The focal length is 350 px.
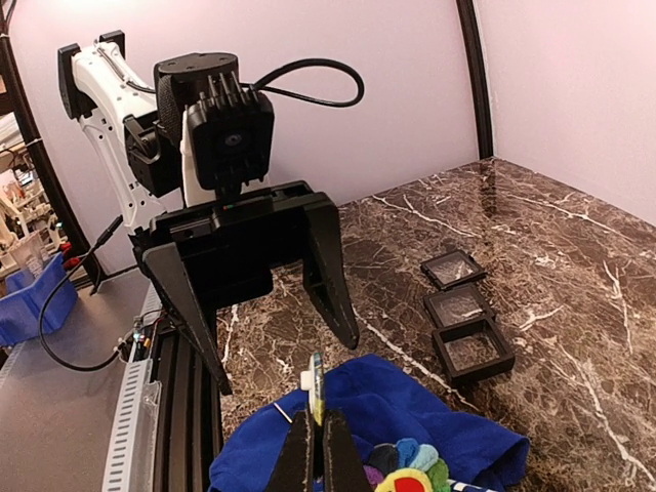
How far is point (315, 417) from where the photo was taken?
8.8 centimetres

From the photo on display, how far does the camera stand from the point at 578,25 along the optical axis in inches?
16.06

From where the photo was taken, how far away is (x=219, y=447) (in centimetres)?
31.2

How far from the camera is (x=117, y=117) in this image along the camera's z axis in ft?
1.032

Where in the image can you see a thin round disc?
(316, 379)

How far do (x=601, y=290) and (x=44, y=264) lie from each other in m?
0.980

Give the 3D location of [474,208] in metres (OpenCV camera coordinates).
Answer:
(0.286, -0.069, 0.600)

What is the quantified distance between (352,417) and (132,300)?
0.540m

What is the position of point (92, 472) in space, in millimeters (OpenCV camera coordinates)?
(-261, 260, 287)

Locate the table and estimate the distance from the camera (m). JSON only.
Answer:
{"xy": [410, 338], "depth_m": 0.382}

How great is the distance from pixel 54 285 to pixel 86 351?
0.690 feet

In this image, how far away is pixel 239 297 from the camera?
0.726 feet

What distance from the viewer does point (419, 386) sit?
277mm

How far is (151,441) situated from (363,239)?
0.450m

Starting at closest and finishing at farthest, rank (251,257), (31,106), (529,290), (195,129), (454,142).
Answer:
(195,129)
(251,257)
(529,290)
(31,106)
(454,142)

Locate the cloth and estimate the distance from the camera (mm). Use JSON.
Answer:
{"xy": [400, 410], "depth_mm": 238}

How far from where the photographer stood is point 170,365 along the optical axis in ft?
1.417

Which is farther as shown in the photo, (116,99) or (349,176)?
(349,176)

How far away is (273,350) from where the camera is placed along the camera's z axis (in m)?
0.422
